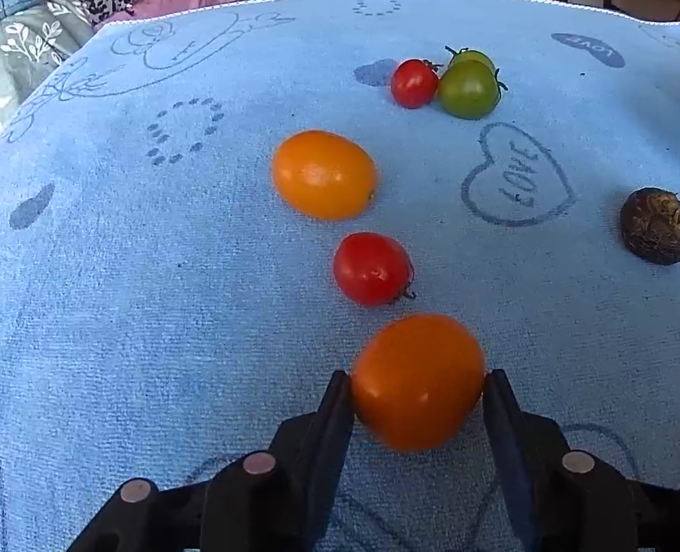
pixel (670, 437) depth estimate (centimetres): 11.0
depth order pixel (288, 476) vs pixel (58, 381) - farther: pixel (58, 381)
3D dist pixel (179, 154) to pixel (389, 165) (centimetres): 11.3
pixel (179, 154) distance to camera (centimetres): 21.4
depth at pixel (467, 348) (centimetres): 11.2
